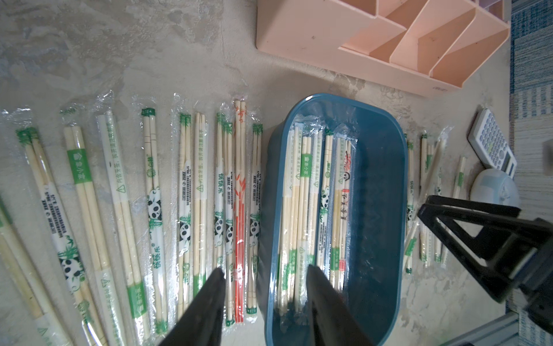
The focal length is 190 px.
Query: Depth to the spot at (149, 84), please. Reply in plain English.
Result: Looking through the camera, the spot at (149, 84) is about 0.187 m away.
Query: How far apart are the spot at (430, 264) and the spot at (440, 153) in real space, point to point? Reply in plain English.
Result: The segment joining the spot at (430, 264) and the spot at (440, 153) has a length of 0.182 m.
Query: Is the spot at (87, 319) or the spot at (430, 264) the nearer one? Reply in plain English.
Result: The nearer to the camera, of the spot at (87, 319) and the spot at (430, 264), is the spot at (87, 319).
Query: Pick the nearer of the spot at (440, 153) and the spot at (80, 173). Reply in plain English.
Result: Of the spot at (440, 153) and the spot at (80, 173), the lower depth value goes to the spot at (80, 173).
